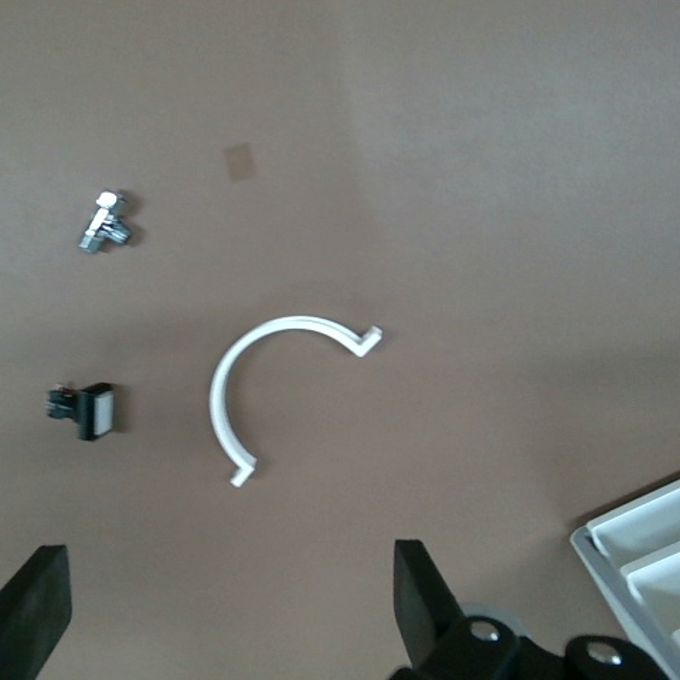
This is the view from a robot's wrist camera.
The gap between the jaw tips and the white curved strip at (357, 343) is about 34 centimeters.
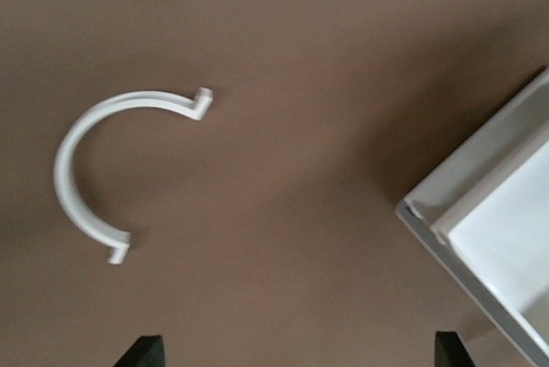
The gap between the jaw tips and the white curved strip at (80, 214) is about 35 centimeters.
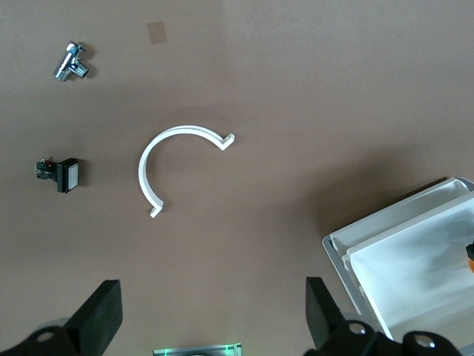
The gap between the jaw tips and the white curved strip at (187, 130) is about 36 centimeters.
